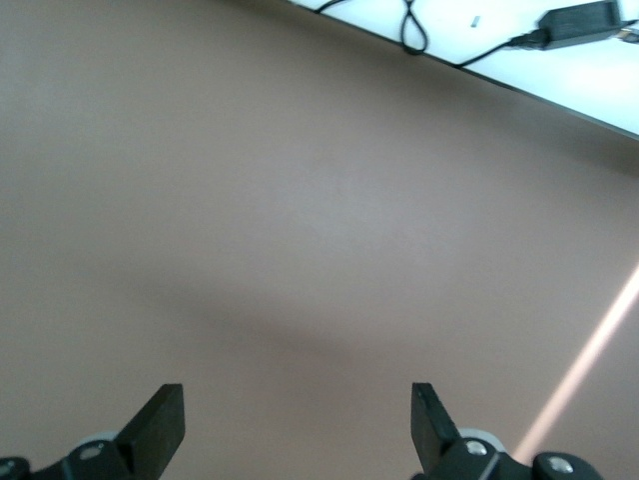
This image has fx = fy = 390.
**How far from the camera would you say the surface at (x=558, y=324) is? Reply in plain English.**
From where the picture was taken, the surface at (x=558, y=324) is about 556 millimeters away.

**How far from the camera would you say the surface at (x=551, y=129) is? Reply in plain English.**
From where the picture was taken, the surface at (x=551, y=129) is about 558 millimeters away.

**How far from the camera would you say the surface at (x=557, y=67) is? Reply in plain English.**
From where the picture was taken, the surface at (x=557, y=67) is about 559 millimeters away.

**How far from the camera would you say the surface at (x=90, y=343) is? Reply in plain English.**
From where the picture was taken, the surface at (x=90, y=343) is about 542 millimeters away.

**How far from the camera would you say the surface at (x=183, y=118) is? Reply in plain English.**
From where the picture was taken, the surface at (x=183, y=118) is about 547 millimeters away.

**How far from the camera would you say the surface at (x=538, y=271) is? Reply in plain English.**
From where the picture was taken, the surface at (x=538, y=271) is about 556 millimeters away.

